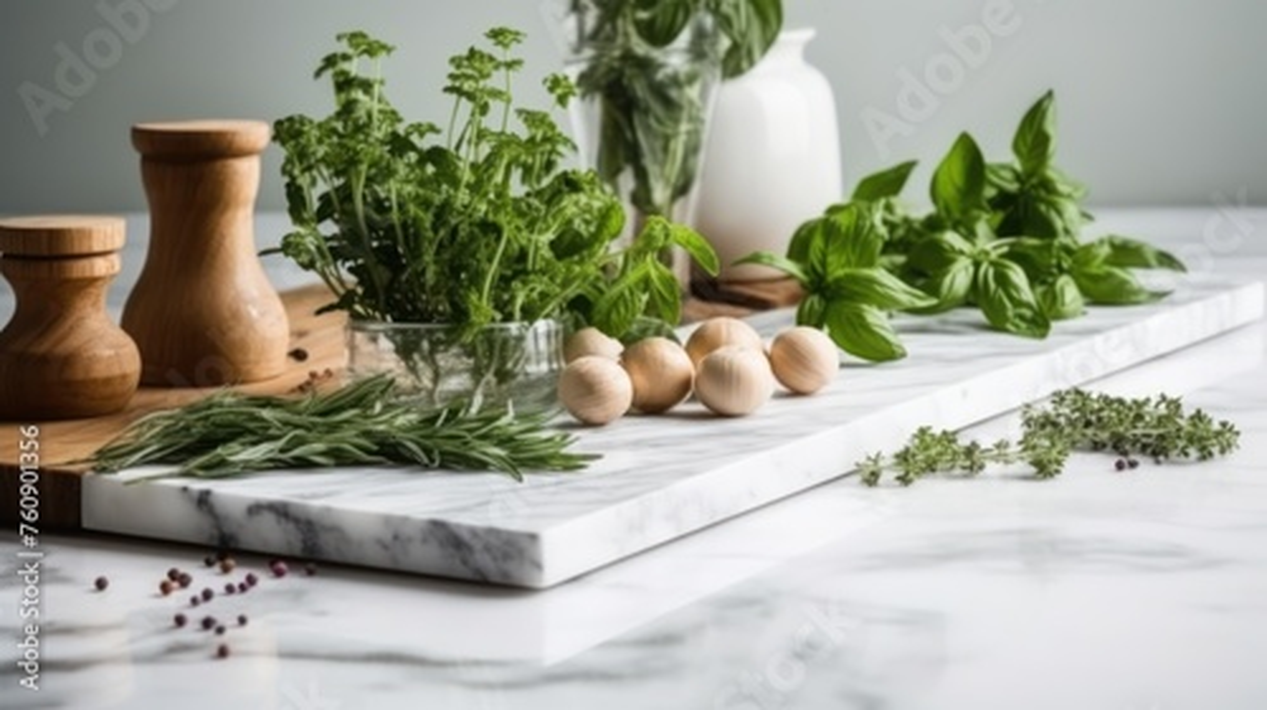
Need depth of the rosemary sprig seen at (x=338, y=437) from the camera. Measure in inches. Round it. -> approximately 51 in
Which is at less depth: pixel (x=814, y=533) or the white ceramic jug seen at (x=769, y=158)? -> pixel (x=814, y=533)
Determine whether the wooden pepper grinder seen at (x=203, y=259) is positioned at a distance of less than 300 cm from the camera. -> yes
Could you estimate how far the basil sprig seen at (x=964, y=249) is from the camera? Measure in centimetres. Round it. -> approximately 159 cm
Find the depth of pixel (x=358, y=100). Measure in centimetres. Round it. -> approximately 137 cm
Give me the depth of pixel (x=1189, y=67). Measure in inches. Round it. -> approximately 83 in
